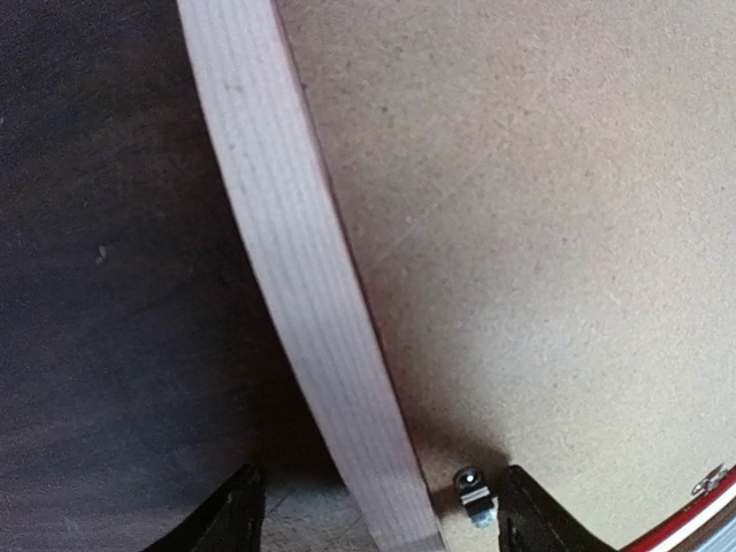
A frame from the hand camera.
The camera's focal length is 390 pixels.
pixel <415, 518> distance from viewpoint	0.079 m
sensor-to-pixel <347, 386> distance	0.069 m
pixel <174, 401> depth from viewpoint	0.086 m
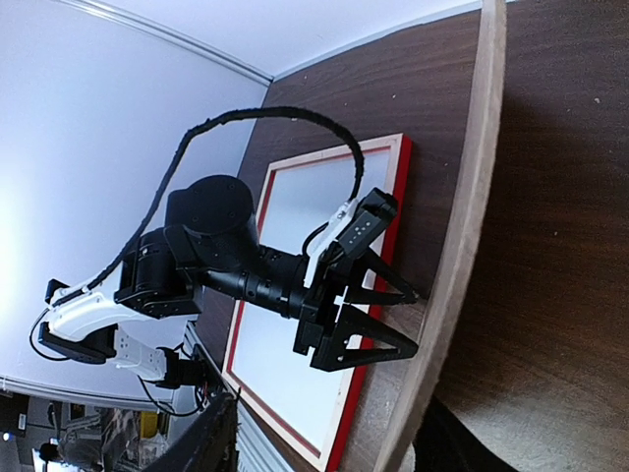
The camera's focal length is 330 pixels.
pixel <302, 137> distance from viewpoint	0.620 m
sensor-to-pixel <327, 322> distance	0.265 m
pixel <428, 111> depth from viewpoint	0.385 m
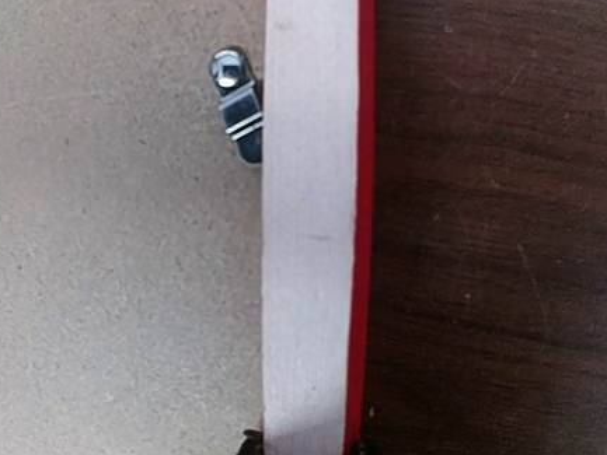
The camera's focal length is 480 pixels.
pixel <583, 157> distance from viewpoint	0.077 m
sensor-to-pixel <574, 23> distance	0.074 m
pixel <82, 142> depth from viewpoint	0.107 m
